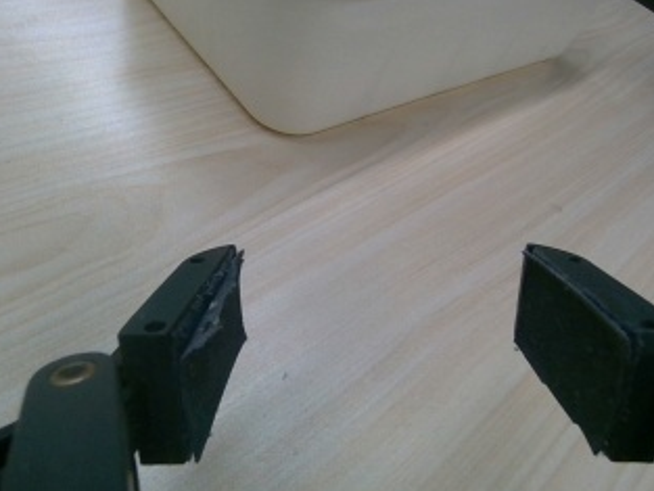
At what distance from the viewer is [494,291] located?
19.7cm

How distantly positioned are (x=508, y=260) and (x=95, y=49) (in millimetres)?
228

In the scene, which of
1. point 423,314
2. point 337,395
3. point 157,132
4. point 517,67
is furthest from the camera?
point 517,67

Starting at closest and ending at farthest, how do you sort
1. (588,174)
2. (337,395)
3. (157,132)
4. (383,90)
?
1. (337,395)
2. (157,132)
3. (383,90)
4. (588,174)

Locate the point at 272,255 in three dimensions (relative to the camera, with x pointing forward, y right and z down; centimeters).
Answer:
(18.1, -2.2, 0.4)

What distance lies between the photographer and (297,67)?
18.7 centimetres

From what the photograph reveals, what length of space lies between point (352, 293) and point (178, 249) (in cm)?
6.9

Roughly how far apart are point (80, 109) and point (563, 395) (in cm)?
21.4

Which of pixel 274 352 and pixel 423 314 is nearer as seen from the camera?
pixel 274 352

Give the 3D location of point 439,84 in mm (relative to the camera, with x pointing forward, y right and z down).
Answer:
(261, 65, -93)

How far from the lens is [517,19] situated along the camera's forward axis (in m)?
0.255

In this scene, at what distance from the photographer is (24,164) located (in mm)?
179

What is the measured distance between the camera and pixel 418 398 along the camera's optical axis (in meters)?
0.160

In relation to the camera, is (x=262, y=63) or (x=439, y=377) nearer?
(x=439, y=377)

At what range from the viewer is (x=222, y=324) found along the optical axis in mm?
88

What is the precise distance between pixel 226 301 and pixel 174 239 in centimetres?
9.5

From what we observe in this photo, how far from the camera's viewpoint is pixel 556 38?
0.314 m

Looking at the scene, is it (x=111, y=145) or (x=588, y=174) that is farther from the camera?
(x=588, y=174)

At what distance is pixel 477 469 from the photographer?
0.150 m

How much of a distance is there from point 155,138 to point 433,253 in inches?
5.27

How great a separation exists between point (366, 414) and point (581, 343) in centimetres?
9.1

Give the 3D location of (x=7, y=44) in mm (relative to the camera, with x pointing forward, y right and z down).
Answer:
(216, -151, -95)

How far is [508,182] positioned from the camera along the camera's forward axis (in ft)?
0.802
